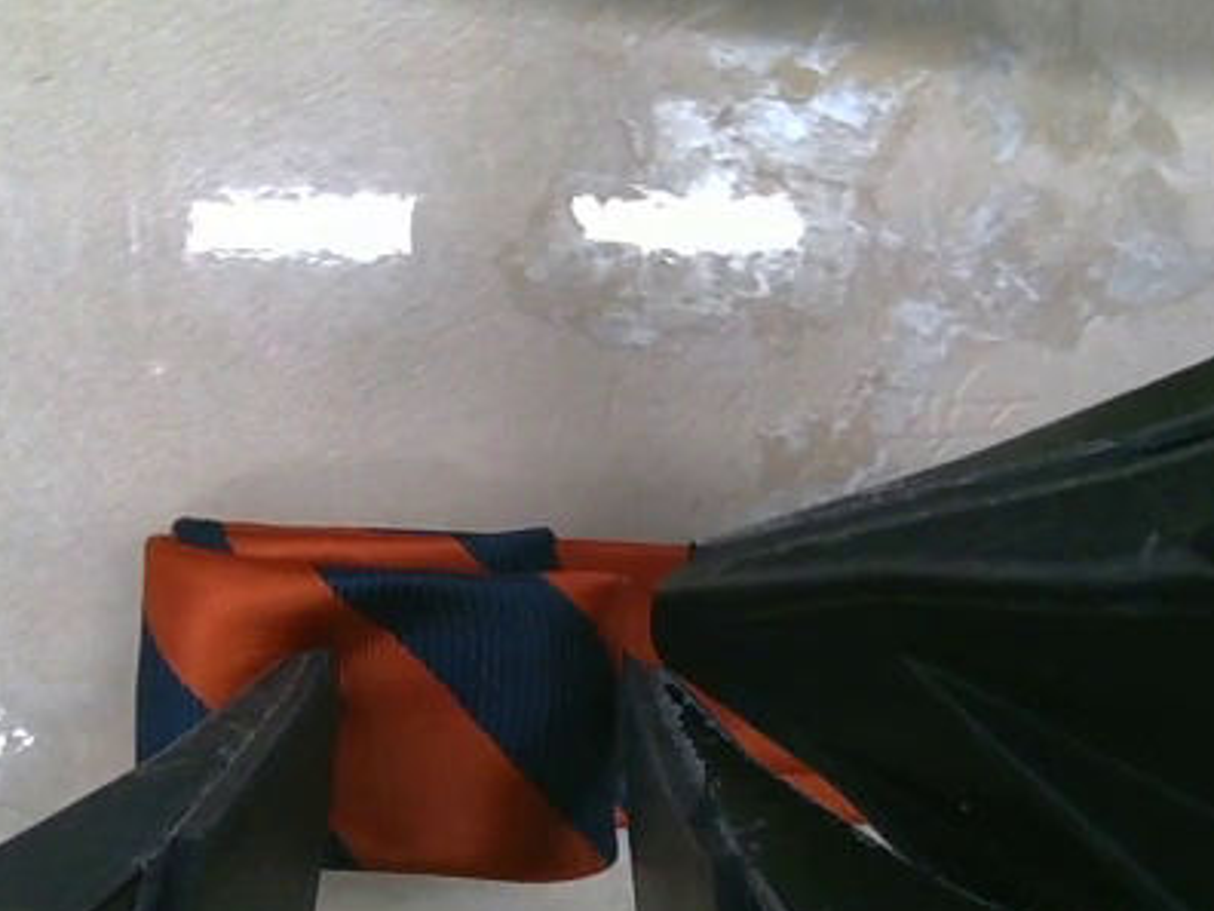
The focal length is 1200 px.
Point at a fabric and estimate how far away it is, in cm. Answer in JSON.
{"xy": [479, 642], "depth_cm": 14.5}
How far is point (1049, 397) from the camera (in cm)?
20.8
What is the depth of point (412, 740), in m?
0.145
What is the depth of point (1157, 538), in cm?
8.4
